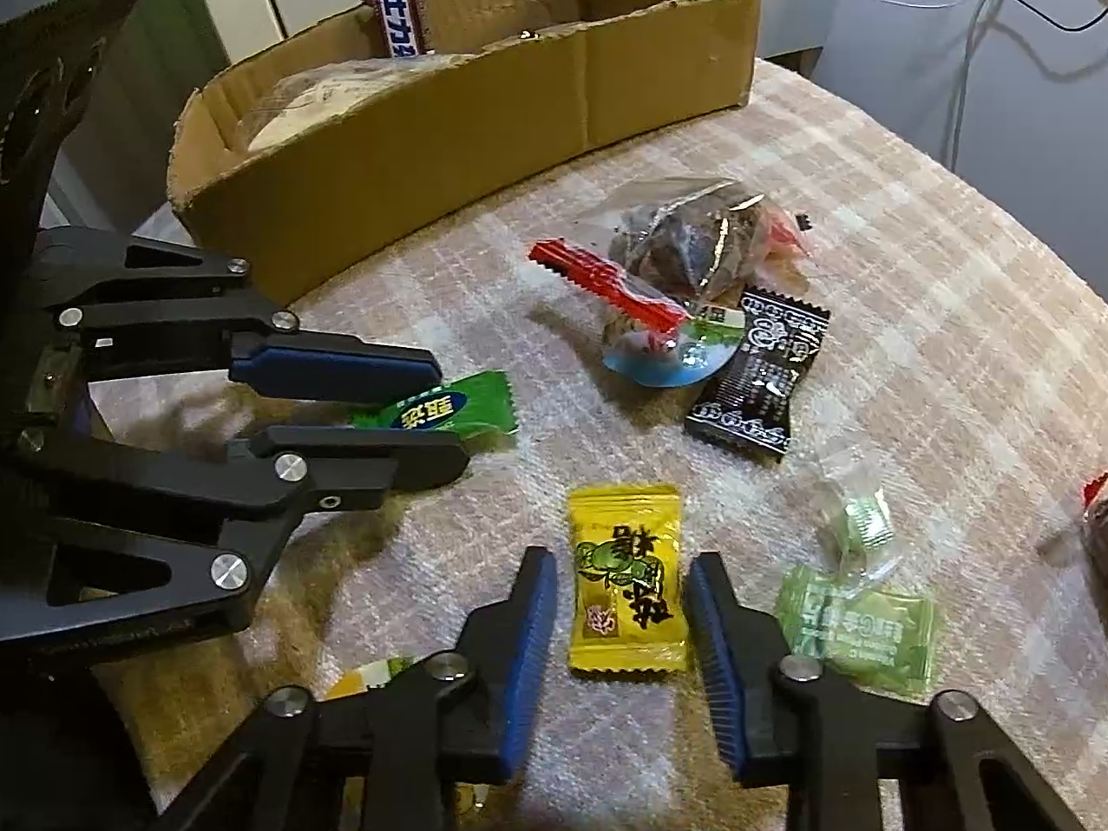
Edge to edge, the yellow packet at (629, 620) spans two centimetres.
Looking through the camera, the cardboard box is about sixteen centimetres away.
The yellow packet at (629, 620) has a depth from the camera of twelve centimetres.
